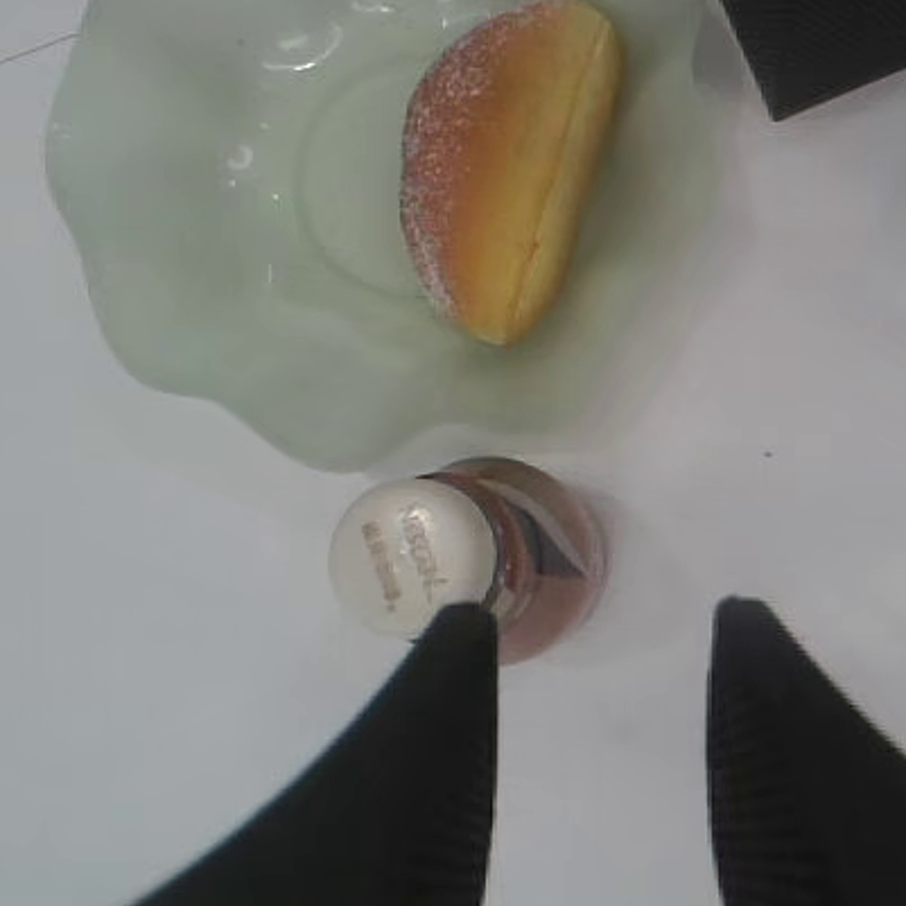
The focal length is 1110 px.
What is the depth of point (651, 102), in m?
0.359
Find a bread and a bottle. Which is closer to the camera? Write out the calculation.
Bread: at (511, 111), depth ~ 34.1 cm
Bottle: at (484, 529), depth ~ 22.7 cm
Compare the depths: 22.7 < 34.1
Closer: bottle
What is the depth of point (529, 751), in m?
0.371
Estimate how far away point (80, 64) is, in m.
0.365
